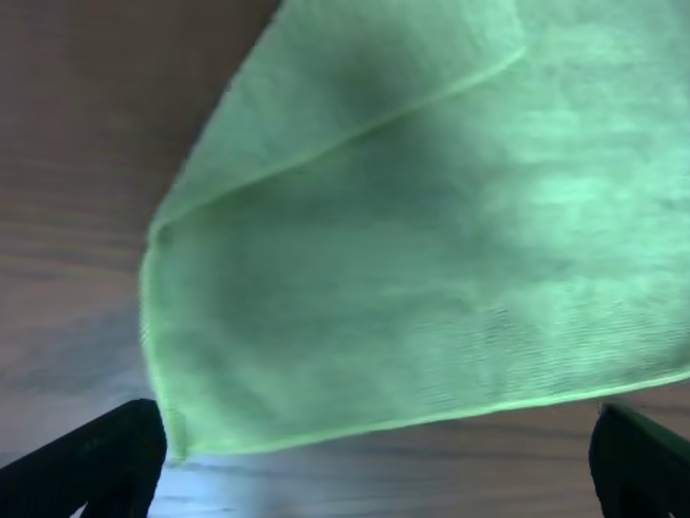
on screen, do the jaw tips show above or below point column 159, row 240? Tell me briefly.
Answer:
In the 2D image, the jaw tips are below point column 159, row 240.
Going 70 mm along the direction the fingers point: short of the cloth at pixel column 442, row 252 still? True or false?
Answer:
True
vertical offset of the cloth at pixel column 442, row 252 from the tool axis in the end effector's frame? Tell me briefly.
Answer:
Move 25 mm down.
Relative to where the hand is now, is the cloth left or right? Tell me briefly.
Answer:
Right for the cloth.
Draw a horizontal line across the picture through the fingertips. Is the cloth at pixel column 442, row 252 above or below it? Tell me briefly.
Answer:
In the picture, the cloth at pixel column 442, row 252 is above the fingertips.
